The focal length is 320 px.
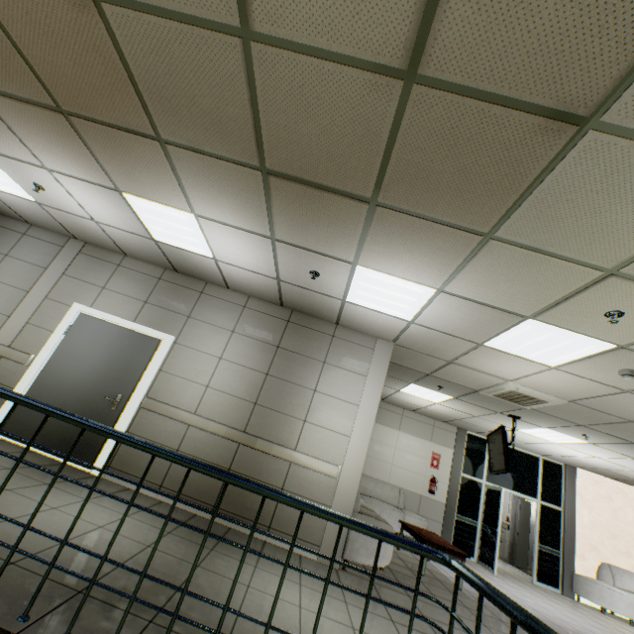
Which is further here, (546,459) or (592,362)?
(546,459)

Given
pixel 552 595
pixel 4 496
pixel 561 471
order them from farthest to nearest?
pixel 561 471 → pixel 552 595 → pixel 4 496

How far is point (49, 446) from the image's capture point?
4.57m

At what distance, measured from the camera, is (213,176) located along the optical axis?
10.1ft

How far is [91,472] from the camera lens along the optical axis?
447 cm

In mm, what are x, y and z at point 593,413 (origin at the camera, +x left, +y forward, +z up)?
(-4657, 5332, -1625)

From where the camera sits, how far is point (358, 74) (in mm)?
1870

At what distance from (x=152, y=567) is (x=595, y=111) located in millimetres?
4358

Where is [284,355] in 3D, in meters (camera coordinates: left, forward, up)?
(0.53, 5.26, -0.63)

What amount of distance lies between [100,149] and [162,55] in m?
1.62

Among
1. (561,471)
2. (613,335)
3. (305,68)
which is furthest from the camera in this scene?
(561,471)

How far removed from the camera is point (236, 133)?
2531mm

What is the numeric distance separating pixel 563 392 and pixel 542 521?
6.62m

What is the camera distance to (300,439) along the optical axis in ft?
15.7

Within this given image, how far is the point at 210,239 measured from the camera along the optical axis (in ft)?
13.8

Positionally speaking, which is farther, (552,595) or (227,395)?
(552,595)

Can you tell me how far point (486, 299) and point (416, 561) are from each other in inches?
224

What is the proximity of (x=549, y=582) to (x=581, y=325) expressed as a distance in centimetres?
937

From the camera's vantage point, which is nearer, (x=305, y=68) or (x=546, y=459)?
(x=305, y=68)

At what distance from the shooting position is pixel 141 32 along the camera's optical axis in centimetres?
206

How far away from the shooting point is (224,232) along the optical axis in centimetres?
395

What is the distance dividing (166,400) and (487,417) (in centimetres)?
714

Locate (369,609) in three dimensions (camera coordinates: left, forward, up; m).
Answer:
(-0.55, 3.31, -3.06)
